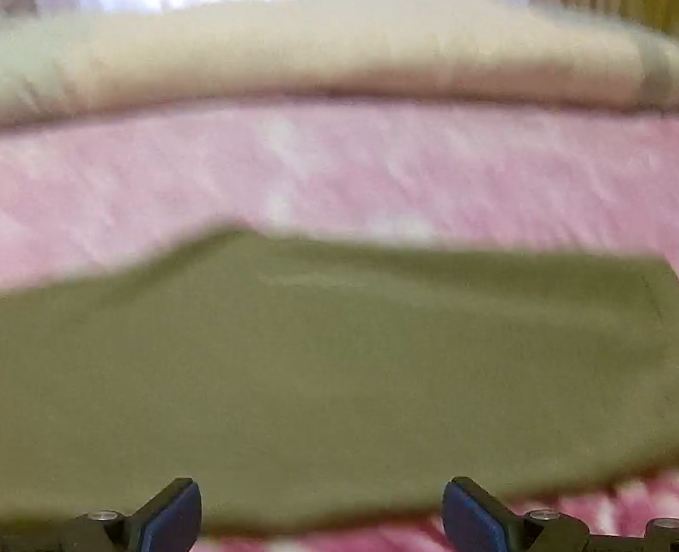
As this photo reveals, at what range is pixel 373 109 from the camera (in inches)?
28.13

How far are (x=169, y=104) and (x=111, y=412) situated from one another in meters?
0.576

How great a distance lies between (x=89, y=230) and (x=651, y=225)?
48.9 centimetres

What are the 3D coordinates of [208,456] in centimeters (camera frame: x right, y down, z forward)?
(-5.5, 7.4, 22.1)

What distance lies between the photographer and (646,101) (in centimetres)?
80.1

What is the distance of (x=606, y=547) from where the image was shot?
79 mm

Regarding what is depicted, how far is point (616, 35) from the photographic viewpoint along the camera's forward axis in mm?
804

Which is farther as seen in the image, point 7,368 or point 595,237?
point 595,237

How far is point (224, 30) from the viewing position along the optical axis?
735 mm

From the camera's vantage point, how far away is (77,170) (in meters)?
0.556

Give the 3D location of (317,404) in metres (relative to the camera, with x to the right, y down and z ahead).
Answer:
(-0.010, 0.057, 0.247)

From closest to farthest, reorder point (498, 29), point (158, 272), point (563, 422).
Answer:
point (563, 422) → point (158, 272) → point (498, 29)

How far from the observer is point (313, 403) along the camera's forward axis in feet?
0.809

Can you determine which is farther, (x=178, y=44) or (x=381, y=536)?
(x=178, y=44)

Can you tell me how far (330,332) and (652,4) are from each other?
7.328 feet

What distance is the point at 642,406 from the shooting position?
0.790 ft

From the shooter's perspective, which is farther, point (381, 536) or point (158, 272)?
point (158, 272)

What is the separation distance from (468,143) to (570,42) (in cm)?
34.4

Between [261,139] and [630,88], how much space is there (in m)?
0.595

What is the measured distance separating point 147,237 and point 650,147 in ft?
2.150

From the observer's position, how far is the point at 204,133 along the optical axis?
0.632m

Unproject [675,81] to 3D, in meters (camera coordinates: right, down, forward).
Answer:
(0.561, -0.345, 0.787)

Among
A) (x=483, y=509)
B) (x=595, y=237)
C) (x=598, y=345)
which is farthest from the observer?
(x=595, y=237)
